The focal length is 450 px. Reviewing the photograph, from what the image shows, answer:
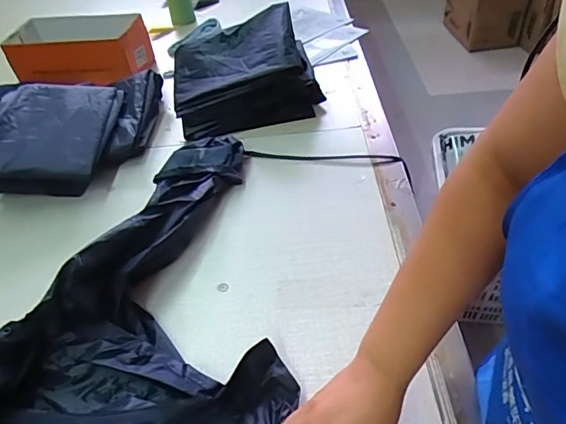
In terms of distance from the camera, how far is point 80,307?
0.518 meters

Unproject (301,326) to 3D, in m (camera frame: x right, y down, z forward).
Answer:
(0.023, 0.144, 0.559)

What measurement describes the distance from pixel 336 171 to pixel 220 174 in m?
0.200

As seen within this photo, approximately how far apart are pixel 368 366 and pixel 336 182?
0.405 m

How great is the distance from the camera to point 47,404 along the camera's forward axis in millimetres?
485

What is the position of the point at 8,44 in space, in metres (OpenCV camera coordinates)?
(-0.616, -0.377, 1.006)

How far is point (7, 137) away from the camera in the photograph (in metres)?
0.761

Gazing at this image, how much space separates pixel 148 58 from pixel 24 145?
46.8 cm

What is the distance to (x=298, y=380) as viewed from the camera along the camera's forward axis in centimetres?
50.7

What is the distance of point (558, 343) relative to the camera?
7.66 inches

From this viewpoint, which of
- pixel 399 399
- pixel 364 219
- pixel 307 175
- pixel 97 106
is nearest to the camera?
pixel 399 399

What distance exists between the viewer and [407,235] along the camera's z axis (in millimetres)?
659

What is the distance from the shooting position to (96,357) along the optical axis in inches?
19.65

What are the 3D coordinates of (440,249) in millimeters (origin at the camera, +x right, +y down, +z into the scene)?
(136, 32, 386)

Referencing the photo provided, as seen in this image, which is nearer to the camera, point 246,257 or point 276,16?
point 246,257

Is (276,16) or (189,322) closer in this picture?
(189,322)

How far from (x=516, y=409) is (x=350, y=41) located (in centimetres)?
112.5

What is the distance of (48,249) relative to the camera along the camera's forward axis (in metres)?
0.713

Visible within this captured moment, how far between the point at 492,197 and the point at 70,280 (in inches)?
17.77

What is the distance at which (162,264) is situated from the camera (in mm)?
633

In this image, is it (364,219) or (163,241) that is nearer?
(163,241)

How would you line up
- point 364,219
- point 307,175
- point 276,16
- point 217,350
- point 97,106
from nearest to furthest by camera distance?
point 217,350, point 364,219, point 307,175, point 97,106, point 276,16

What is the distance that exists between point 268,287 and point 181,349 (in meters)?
0.140
